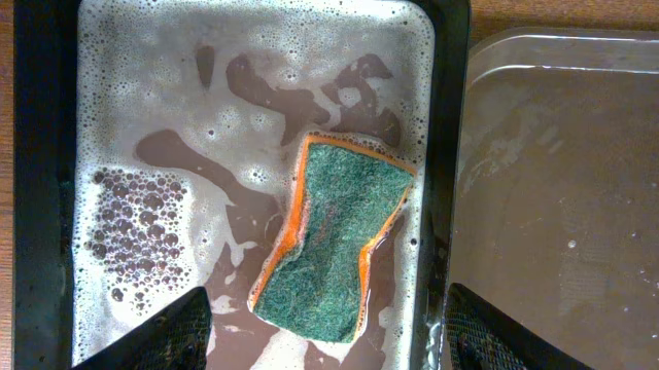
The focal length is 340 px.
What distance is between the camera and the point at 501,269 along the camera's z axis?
0.598 ft

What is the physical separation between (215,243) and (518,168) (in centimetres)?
16.5

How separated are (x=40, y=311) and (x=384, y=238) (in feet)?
0.550

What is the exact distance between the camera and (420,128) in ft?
0.549

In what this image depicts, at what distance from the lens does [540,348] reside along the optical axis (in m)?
0.060

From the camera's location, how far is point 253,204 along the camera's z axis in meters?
0.171

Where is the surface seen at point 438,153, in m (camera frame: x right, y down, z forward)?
(0.052, -0.016, 0.162)

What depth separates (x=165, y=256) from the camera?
0.563 ft

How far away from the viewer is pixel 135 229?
0.170m

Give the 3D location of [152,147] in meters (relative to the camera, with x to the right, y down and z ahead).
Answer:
(-0.090, -0.020, 0.169)

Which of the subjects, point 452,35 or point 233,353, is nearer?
point 452,35

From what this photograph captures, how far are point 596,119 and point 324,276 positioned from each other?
0.550 feet

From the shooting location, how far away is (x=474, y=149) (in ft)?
0.586

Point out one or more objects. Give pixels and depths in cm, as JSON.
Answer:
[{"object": "sponge", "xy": [330, 242], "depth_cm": 15.6}]

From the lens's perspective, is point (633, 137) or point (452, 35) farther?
point (633, 137)

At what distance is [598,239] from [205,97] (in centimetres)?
22.4

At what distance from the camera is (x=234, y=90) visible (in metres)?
0.168
